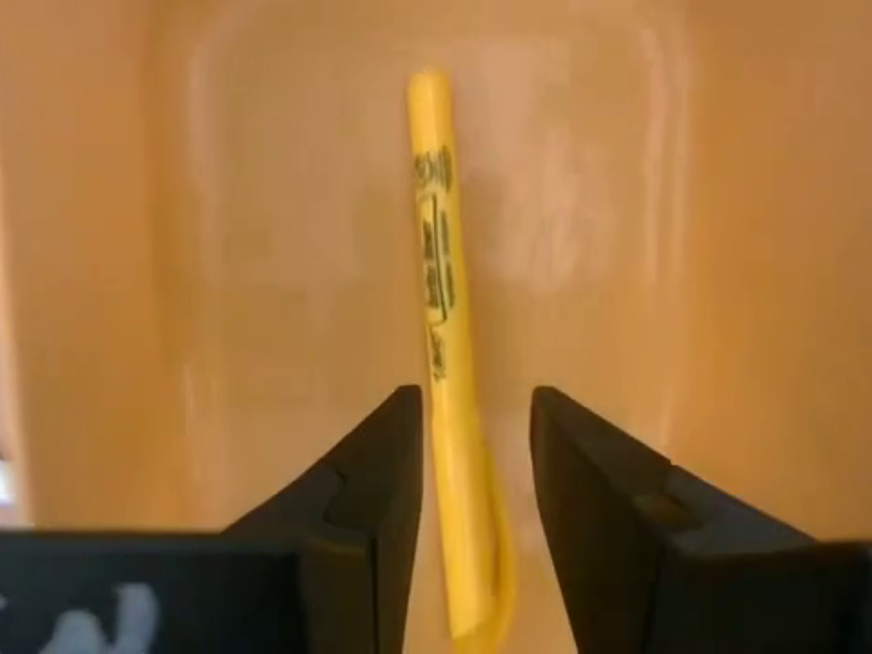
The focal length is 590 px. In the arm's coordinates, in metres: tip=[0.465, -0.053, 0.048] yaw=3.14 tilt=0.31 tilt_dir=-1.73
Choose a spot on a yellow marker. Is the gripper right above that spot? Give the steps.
Yellow marker: at (438, 311)
Spot straight below the gripper: (467, 409)
Offset right in the image ~ -0.006 m
Offset up in the image ~ 0.021 m
Image right, in the arm's axes = (cos(yaw), sin(yaw)) = (cos(3.14), sin(3.14)) = (-1.000, 0.002)
Image up, in the arm's axes = (-sin(yaw), cos(yaw)) = (-0.002, -1.000)
Move = offset right * image right + offset up * image up = -0.006 * (-1.000, 0.002) + 0.021 * (-0.002, -1.000) = (0.006, -0.021) m
Target = tip + move = (0.465, -0.053) + (0.006, -0.021) = (0.471, -0.074) m
Distance to move = sqrt(0.006**2 + (-0.021)**2) = 0.022 m
Lined up (within 0.02 m)? 0.022 >= 0.02, so no
